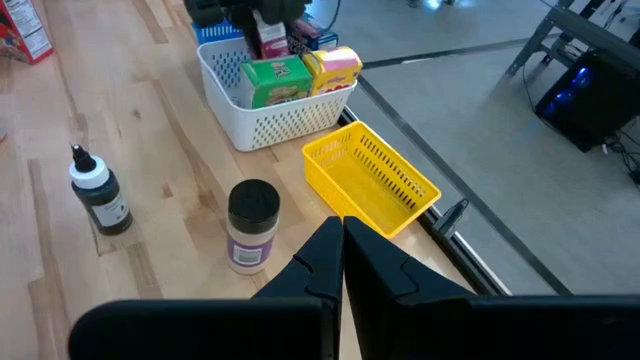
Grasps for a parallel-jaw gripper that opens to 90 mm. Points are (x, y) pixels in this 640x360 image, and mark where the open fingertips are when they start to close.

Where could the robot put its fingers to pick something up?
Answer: [[59, 190], [122, 167]]

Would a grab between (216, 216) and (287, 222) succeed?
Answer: Yes

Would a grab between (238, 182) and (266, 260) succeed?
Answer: Yes

